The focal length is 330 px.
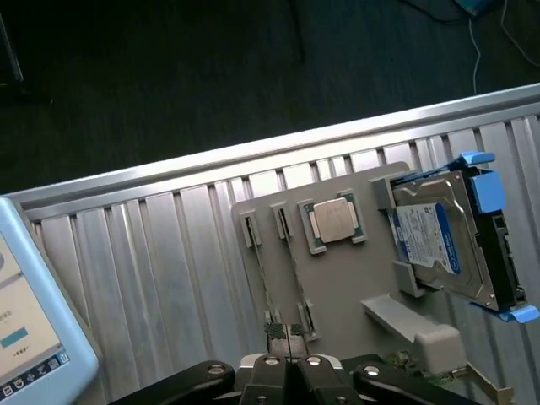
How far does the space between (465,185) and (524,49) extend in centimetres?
150.9

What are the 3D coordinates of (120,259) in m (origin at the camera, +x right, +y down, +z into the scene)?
(-0.167, 0.060, 0.371)

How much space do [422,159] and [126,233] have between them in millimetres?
349

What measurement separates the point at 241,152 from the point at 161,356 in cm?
24.6

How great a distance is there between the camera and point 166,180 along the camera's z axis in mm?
379

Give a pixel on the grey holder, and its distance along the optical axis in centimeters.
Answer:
(337,291), 36.6 centimeters

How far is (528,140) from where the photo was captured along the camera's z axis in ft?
1.29

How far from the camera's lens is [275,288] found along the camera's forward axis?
364 millimetres

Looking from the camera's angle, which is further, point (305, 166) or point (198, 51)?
point (198, 51)

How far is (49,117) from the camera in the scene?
118.8 centimetres

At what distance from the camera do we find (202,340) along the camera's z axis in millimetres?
368

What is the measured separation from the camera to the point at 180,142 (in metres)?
1.20

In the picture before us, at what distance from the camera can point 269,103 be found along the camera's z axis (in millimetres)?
1231

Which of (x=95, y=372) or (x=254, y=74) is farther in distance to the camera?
(x=254, y=74)

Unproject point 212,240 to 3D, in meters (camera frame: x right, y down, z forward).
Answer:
(-0.064, 0.039, 0.376)

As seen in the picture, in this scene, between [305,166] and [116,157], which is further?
[116,157]

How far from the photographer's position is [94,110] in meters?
1.20

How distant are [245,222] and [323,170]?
11.0cm
